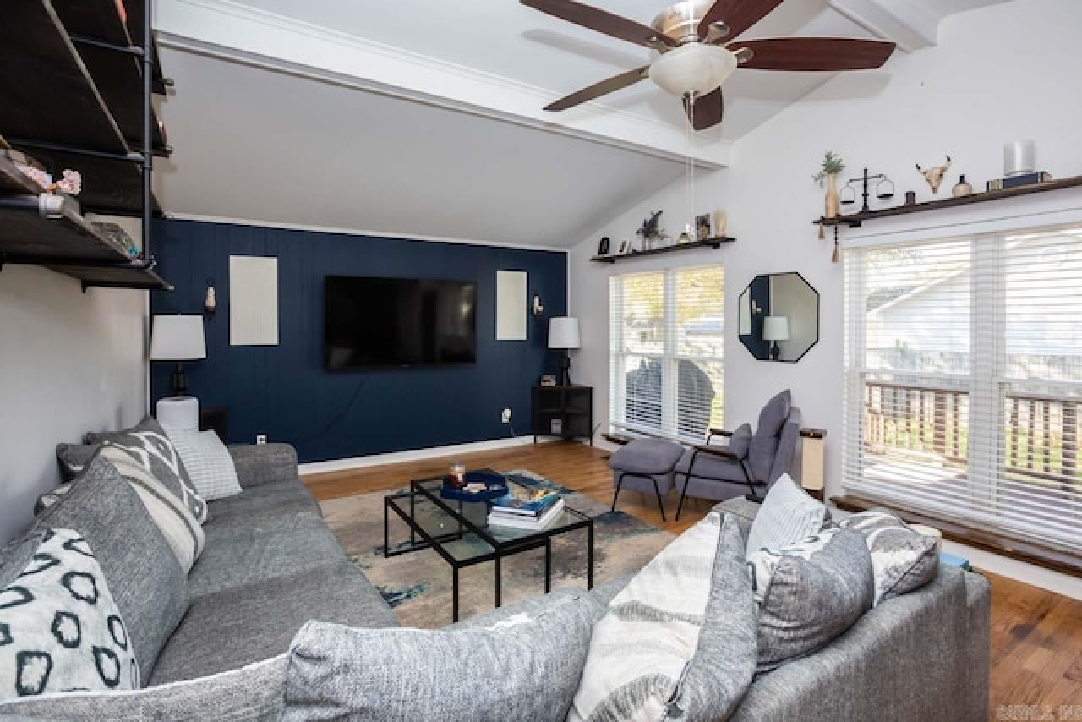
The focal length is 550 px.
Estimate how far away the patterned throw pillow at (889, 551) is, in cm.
141.5
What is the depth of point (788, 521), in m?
1.661
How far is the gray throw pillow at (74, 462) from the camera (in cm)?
209.0
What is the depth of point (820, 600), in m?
1.135
